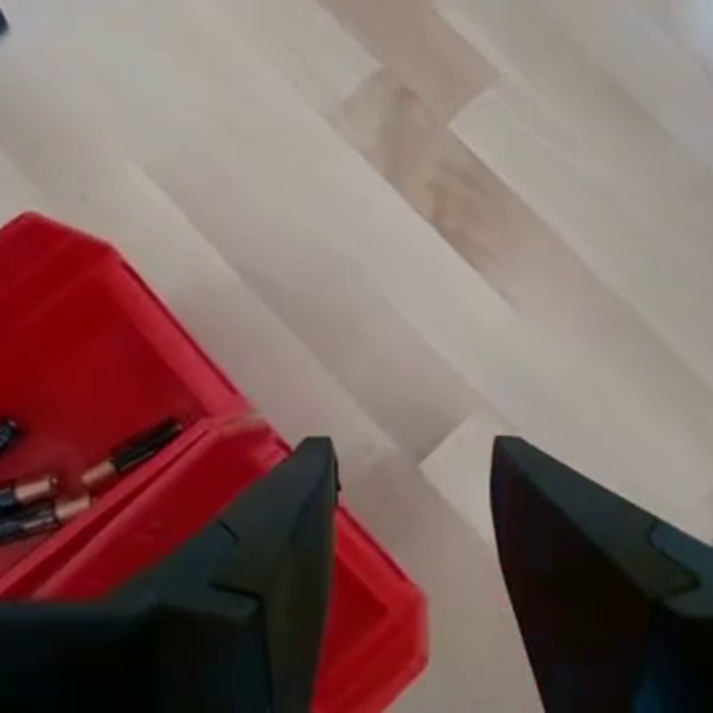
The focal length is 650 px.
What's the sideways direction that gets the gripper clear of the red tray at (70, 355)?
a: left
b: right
b: right
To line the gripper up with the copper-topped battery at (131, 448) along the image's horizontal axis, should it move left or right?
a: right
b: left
b: left
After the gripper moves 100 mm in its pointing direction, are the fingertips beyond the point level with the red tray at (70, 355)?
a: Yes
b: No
b: No
